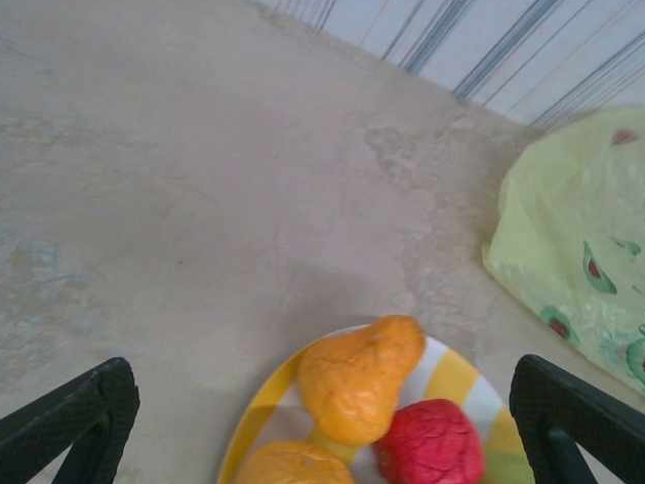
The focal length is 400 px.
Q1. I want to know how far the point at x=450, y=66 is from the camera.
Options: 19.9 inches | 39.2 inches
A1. 19.9 inches

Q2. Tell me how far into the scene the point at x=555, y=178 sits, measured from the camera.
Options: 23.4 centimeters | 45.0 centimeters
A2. 45.0 centimeters

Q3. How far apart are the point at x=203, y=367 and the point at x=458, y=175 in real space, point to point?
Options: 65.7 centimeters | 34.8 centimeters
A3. 34.8 centimeters

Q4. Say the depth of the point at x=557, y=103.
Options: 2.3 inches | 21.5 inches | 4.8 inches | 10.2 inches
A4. 21.5 inches

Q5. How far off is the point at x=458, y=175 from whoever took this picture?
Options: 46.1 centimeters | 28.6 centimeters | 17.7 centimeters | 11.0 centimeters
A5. 46.1 centimeters

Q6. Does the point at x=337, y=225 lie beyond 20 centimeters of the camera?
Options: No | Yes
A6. Yes

